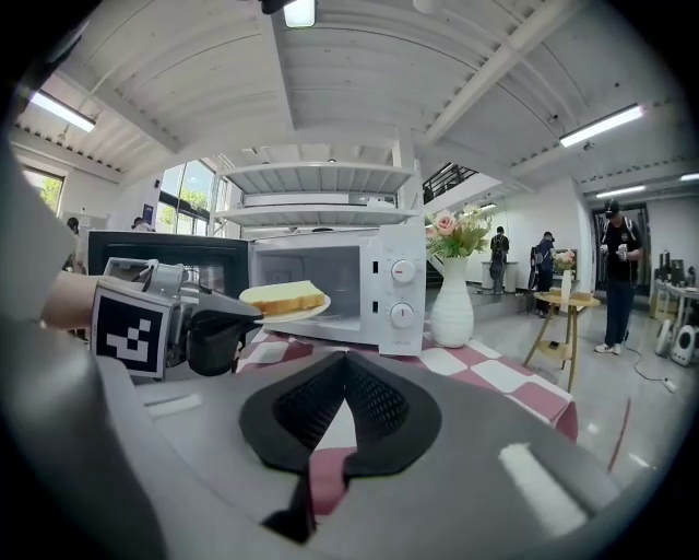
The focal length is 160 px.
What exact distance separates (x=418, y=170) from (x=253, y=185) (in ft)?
5.693

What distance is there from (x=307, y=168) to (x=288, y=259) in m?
1.217

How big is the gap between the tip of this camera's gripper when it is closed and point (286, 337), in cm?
33.1

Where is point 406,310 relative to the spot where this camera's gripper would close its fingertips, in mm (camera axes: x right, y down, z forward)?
(101, 5, 152)

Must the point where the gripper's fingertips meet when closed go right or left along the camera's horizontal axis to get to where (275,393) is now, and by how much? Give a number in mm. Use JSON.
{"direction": "left", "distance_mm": 24}

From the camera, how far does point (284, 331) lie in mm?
380

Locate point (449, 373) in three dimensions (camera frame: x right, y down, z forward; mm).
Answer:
(169, 168, 231)

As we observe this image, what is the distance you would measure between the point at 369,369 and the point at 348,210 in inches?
56.78

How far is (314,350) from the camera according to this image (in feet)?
1.062

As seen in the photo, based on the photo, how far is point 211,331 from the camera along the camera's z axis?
0.150 meters

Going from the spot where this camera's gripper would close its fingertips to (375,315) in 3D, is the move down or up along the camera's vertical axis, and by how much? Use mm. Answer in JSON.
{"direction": "down", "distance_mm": 27}

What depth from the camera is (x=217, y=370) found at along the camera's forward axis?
5.65 inches

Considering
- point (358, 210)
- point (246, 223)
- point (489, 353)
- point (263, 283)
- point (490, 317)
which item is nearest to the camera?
point (489, 353)

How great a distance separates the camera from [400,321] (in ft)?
0.861

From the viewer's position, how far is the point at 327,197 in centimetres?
198.4

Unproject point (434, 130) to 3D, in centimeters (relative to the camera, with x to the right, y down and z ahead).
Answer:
(114.9, -195.0, 167.3)

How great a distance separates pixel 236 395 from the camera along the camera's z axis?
50 millimetres

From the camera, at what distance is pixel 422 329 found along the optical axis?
268 mm

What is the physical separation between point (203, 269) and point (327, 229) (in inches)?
68.70

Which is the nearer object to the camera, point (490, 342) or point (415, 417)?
point (415, 417)

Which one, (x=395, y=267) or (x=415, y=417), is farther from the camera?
(x=395, y=267)

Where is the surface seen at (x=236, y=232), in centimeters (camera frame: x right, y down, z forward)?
(-133.6, -49.8, 170.8)

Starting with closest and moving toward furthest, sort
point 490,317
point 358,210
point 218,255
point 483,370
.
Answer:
point 483,370 → point 218,255 → point 358,210 → point 490,317

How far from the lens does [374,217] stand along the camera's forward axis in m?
1.578

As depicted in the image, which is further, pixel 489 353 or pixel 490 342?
pixel 490 342

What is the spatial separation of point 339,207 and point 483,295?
3.459 meters

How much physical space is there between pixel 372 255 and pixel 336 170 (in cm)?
143.1
